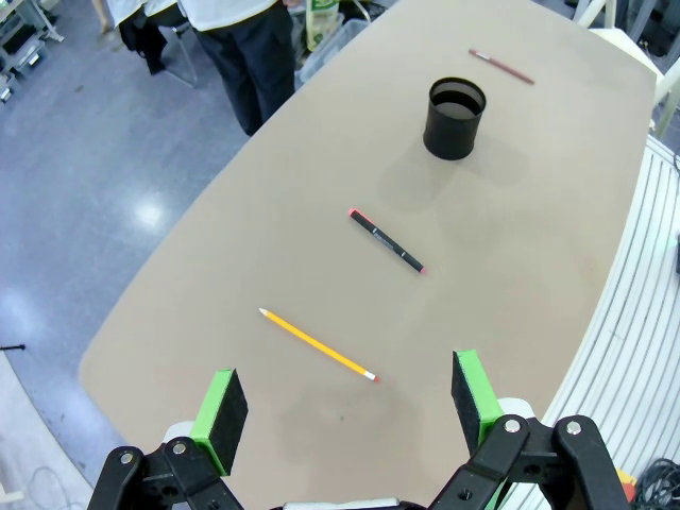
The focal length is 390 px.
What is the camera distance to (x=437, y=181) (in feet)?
1.831

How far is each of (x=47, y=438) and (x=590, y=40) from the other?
2.580 meters

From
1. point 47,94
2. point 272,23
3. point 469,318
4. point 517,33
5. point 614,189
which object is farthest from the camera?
point 47,94

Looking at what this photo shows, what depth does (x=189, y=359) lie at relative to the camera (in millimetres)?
503

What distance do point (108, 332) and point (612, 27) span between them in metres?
1.723

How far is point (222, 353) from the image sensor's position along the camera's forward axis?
0.502 metres

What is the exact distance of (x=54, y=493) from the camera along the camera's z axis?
4.177 feet

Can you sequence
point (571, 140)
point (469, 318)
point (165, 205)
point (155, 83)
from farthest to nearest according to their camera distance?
1. point (155, 83)
2. point (165, 205)
3. point (571, 140)
4. point (469, 318)

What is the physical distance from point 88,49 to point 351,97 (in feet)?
10.318

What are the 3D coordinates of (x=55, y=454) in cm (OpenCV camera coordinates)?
(-140.9, 94.7, 134.5)

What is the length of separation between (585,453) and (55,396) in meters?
2.129

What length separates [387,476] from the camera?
1.406 ft

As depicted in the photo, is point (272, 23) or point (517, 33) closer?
point (517, 33)

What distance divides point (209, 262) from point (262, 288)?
9.6 cm

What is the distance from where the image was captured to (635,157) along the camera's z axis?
1.776 ft

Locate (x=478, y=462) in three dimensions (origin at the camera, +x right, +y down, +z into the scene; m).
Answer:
(0.034, 0.050, 0.083)

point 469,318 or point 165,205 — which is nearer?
point 469,318

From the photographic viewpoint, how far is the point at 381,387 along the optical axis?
46.8 centimetres

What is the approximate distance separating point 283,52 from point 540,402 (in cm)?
116.8

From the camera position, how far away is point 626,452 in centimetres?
49.7

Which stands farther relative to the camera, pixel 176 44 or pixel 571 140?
pixel 176 44

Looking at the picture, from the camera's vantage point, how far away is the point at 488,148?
0.570 meters

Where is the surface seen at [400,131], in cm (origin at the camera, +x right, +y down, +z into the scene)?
(9.4, -21.1, 59.6)
